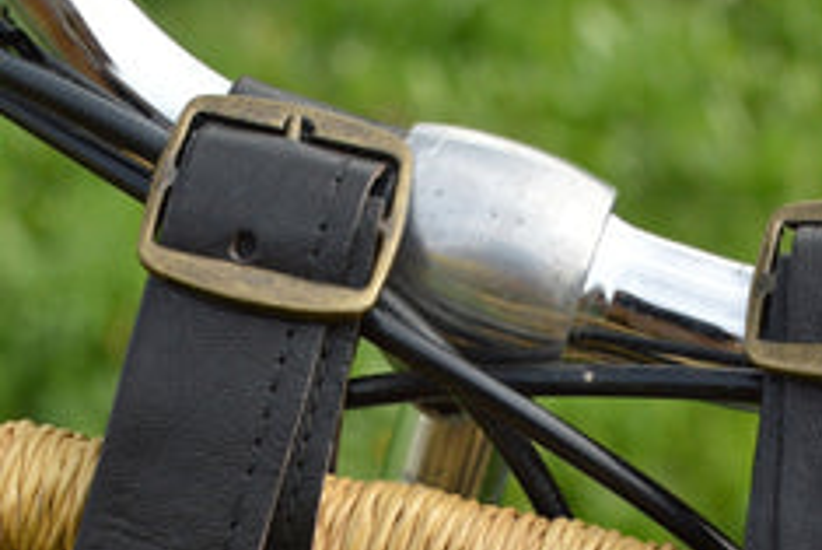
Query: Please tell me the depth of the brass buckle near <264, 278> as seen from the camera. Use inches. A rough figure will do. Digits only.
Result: 18
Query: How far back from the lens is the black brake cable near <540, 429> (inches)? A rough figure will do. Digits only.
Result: 19
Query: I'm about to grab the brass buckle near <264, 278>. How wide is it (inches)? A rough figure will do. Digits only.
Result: 2
